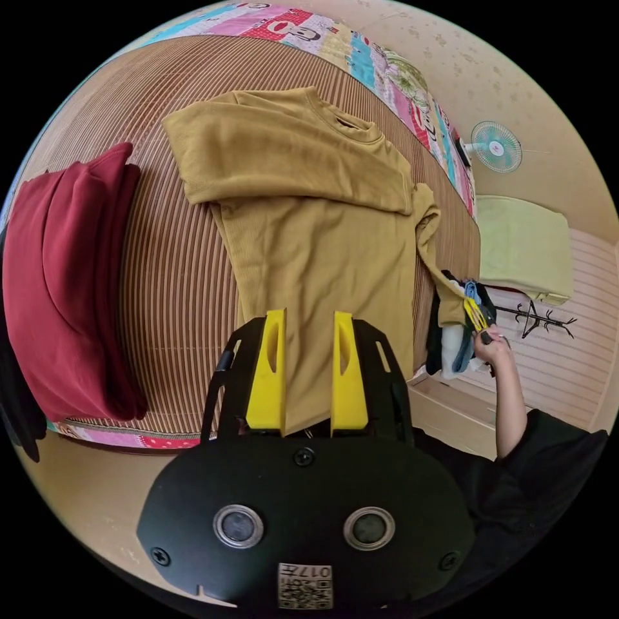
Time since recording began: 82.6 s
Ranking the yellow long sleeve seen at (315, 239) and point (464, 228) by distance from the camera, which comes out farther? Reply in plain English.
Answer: Probably point (464, 228).
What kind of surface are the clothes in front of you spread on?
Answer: They are on a bed covered with a brown ribbed mat.
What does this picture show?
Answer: A wide-angle view past your yellow-tipped gripper shows a mustard-yellow long-sleeved top being folded on a bed, with folded dark red fabric beside it, and a person's arm and a fan off to the side.
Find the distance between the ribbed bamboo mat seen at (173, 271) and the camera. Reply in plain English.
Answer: Its depth is about 233 mm.
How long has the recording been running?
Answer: 82.6 seconds
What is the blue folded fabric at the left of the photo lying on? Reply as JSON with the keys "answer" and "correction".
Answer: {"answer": "a brown ribbed mat", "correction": "The folded fabric at the left is dark red, not blue."}
